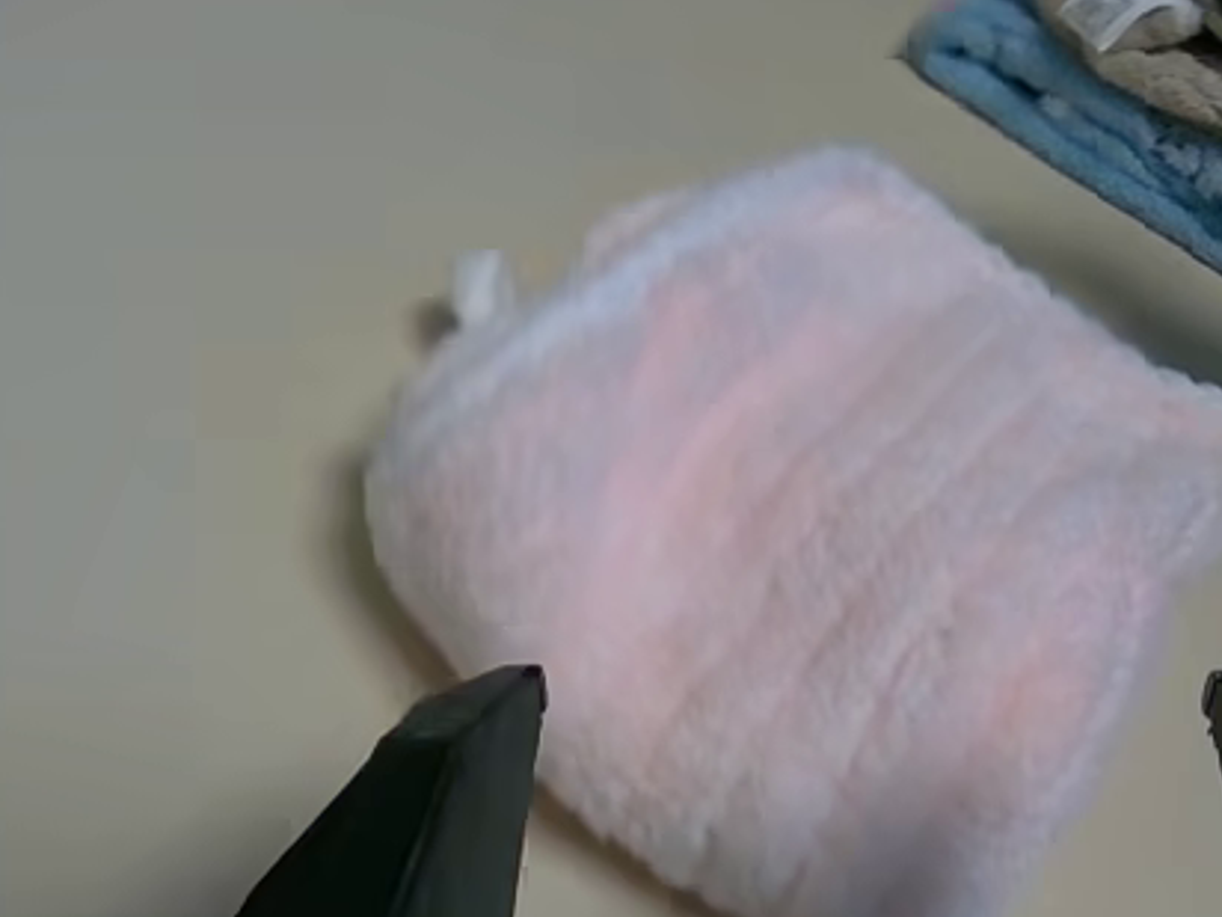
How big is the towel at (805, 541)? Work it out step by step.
Real size ≈ 12.8 cm
Edge pixels: (475, 315), (1108, 750)
Apparent size = √((1108 − 475)² + (750 − 315)²) = 768 px
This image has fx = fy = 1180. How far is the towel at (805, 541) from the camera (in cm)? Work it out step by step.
Distance = focal length × real size / apparent size = 1180 × 12.8 / 768 = 19.7 cm
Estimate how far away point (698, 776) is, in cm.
17.7
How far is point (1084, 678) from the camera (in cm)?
19.3
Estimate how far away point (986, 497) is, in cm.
20.7
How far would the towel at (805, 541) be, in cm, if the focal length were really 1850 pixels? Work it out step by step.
Distance = focal length × real size / apparent size = 1850 × 12.8 / 768 = 30.8 cm
